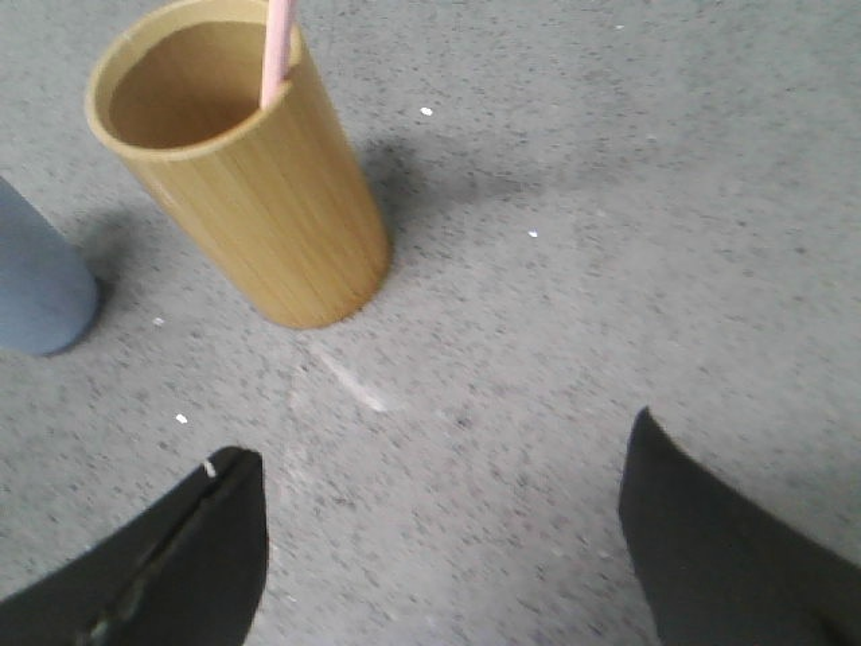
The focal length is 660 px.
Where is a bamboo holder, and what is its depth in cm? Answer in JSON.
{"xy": [264, 185], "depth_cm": 23.9}
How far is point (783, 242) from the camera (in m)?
0.304
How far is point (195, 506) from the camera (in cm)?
9.1
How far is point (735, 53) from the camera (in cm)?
36.1
